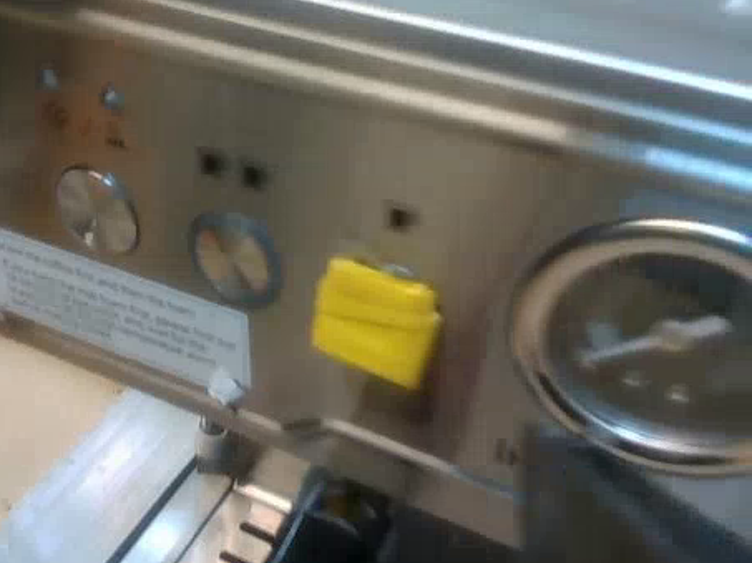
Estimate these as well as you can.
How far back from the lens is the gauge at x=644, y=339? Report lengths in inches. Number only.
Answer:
6.1
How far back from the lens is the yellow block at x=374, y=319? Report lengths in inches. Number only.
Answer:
6.7
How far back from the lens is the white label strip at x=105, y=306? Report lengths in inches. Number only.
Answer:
8.4
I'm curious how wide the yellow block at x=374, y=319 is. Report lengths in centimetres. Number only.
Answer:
2.2
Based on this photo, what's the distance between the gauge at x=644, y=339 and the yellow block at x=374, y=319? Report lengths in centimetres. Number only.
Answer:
4.2
